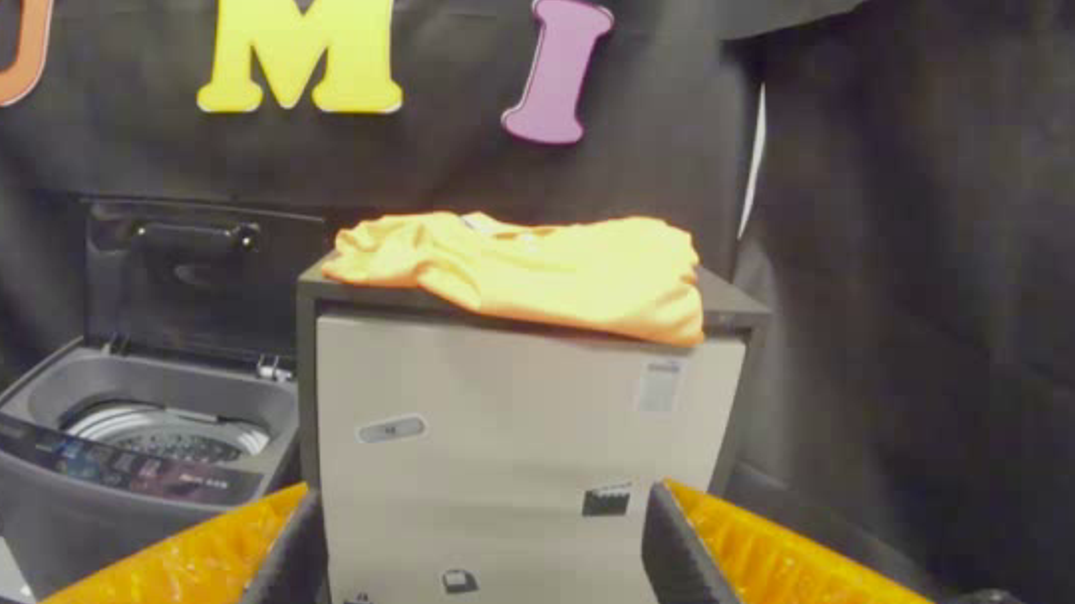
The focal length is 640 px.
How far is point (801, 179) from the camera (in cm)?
92.2
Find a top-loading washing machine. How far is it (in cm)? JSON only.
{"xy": [134, 477], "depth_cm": 53.4}
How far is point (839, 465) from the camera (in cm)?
78.9
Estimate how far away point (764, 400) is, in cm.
101.9
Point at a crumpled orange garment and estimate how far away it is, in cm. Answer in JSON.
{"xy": [537, 273], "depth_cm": 52.4}
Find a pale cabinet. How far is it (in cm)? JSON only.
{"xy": [513, 515], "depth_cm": 54.6}
